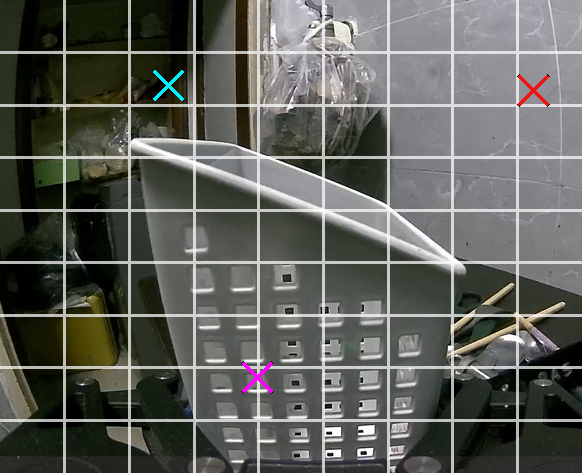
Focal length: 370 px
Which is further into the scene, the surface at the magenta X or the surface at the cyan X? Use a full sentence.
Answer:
Of the surface at the magenta X and the surface at the cyan X, the more distant from the viewpoint is the surface at the cyan X.
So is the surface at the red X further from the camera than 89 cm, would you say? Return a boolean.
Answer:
False
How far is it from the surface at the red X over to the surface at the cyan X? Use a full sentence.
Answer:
The vector from the surface at the red X to the surface at the cyan X has a length of 190.4 cm.
